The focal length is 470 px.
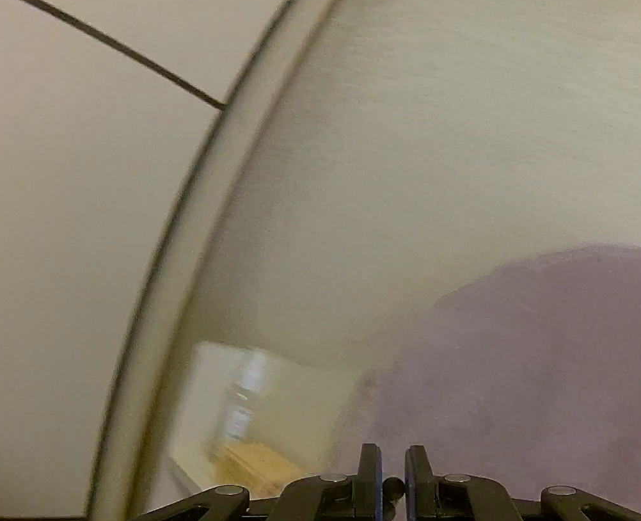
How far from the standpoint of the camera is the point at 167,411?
60.5 centimetres

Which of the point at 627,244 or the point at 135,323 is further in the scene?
the point at 135,323

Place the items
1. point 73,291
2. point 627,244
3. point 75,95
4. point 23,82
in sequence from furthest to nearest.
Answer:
point 73,291, point 75,95, point 23,82, point 627,244

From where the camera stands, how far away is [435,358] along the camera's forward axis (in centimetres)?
37.2

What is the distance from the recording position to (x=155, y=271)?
2.050 ft

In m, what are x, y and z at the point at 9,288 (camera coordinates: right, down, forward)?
(-0.375, 0.016, 0.482)

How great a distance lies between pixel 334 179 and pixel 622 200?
0.312m

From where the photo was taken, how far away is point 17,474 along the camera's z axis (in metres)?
0.514

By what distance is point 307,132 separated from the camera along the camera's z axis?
595mm

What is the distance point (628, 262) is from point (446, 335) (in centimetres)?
15.7

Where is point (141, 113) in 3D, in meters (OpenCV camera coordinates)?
(-0.229, -0.190, 0.555)

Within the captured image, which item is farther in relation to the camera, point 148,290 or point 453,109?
point 148,290

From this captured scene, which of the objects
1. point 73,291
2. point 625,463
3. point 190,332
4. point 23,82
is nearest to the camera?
point 625,463

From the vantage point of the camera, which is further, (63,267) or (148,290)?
(148,290)

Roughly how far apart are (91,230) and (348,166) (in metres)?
0.323

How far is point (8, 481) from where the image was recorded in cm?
50.2

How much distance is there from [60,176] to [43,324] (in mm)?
180

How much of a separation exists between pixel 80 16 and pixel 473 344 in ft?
1.805

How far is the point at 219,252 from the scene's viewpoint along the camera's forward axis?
0.623 m

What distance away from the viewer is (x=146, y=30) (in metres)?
0.520

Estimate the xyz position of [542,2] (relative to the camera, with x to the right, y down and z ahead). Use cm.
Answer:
(23.7, -31.1, 45.1)

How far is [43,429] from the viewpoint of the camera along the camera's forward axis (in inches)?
21.30

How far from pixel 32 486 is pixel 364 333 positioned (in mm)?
522
